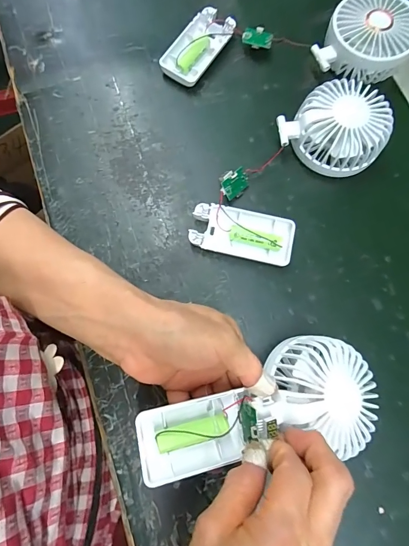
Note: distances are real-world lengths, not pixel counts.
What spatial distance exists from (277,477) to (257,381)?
2.15 inches

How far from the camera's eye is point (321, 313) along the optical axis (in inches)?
12.61

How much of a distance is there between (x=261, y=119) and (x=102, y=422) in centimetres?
33.6

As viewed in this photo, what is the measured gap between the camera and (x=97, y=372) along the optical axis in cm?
30.0

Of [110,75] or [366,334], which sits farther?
[110,75]

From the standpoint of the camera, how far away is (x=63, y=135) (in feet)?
1.147

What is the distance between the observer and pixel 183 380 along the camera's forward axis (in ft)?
0.836

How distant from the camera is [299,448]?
216 mm

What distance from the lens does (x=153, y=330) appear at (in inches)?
8.33

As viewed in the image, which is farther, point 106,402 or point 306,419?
point 106,402

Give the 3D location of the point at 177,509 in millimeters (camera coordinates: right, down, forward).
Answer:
(-22, 190, 281)

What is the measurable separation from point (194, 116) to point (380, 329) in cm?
28.2

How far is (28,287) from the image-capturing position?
0.245 metres

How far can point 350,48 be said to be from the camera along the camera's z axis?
0.341m

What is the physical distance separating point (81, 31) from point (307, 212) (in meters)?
0.328

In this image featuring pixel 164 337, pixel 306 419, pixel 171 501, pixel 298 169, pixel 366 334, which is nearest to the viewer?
pixel 164 337

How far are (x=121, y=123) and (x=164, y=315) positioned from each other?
0.795ft

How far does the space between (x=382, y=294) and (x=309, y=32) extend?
308mm

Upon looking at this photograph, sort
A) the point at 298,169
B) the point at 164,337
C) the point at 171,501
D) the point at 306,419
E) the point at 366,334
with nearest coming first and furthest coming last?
the point at 164,337, the point at 306,419, the point at 171,501, the point at 366,334, the point at 298,169

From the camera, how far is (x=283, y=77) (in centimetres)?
38.0

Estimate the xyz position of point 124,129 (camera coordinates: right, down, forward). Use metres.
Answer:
(-0.084, -0.152, 0.356)

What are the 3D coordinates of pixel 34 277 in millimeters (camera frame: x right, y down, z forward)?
(-121, 3, 240)

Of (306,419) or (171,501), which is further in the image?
(171,501)
